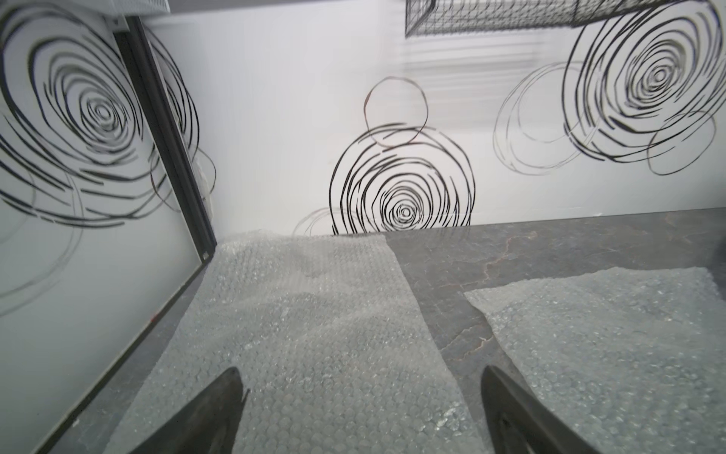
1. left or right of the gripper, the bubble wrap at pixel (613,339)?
right
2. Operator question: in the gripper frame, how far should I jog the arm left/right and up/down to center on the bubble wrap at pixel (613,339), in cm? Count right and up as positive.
[26.9, -13.1]
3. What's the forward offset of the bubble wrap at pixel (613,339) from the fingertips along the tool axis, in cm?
12.8
